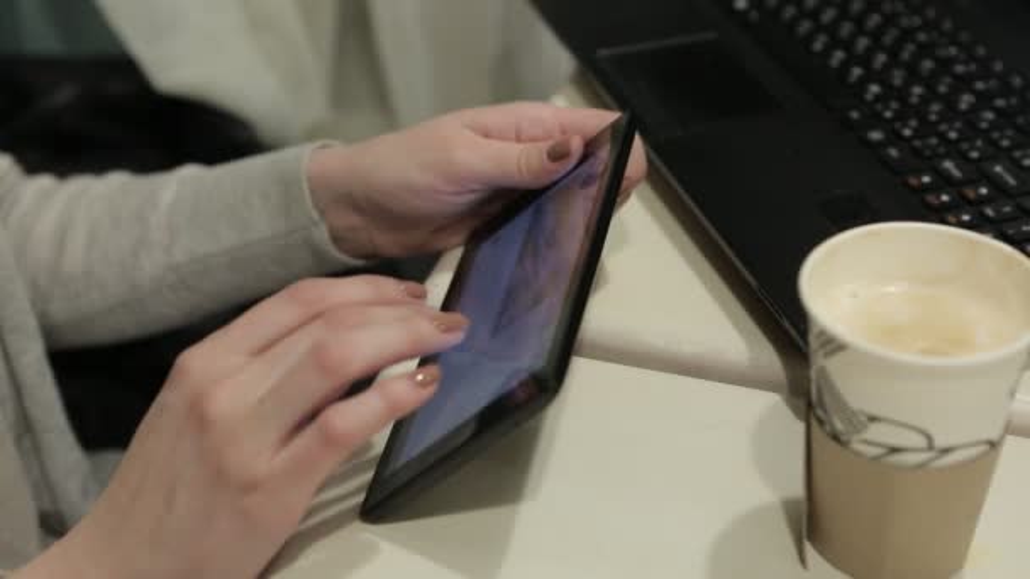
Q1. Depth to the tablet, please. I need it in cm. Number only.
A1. 63.3

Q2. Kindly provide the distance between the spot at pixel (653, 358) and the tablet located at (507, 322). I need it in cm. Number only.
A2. 9.3

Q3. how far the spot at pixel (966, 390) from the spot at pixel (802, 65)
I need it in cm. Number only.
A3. 35.4

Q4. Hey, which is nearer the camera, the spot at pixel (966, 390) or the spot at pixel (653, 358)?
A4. spot at pixel (966, 390)

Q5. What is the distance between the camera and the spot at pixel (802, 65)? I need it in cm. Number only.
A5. 84.1

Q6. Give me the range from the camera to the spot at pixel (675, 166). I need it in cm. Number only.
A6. 77.7

